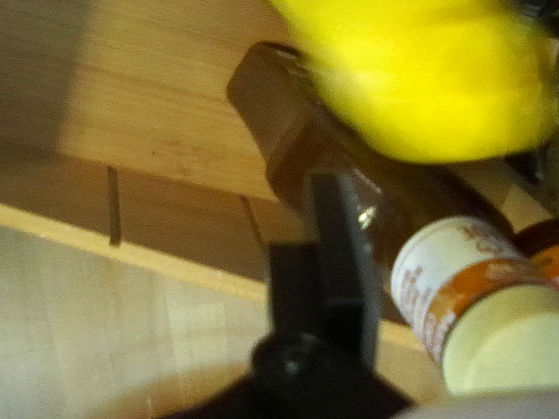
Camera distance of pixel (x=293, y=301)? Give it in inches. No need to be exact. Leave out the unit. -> 5
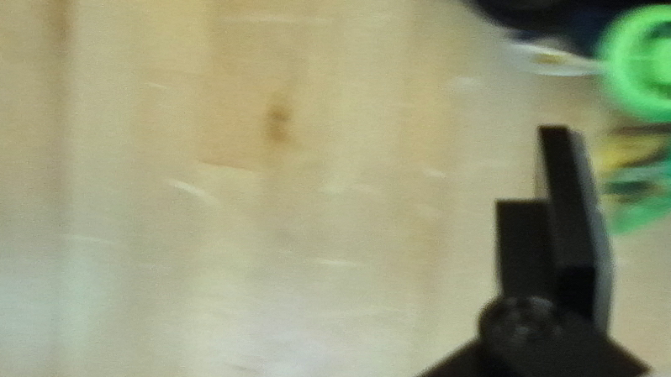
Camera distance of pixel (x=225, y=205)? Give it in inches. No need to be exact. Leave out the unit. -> 16
